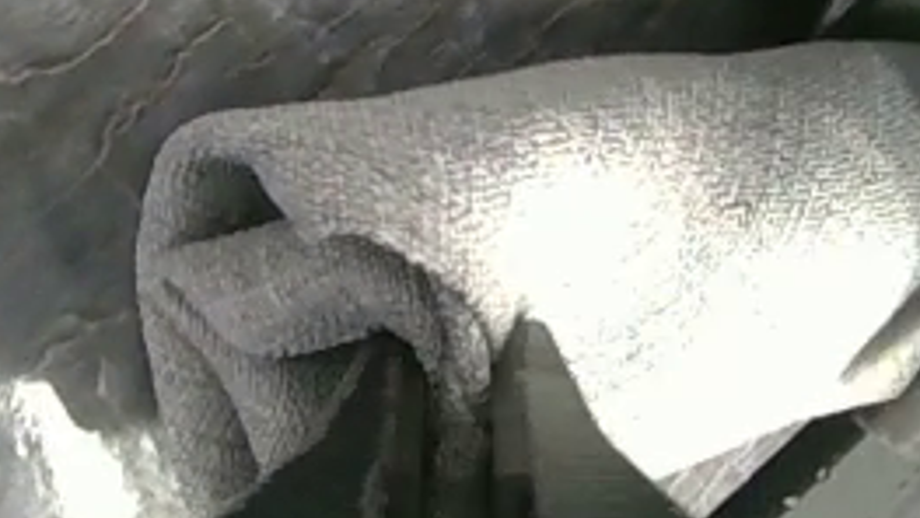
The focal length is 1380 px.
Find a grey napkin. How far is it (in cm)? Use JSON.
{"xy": [750, 236], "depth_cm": 16.3}
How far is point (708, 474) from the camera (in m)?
0.271
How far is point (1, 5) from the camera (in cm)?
12.3
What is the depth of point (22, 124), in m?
0.130
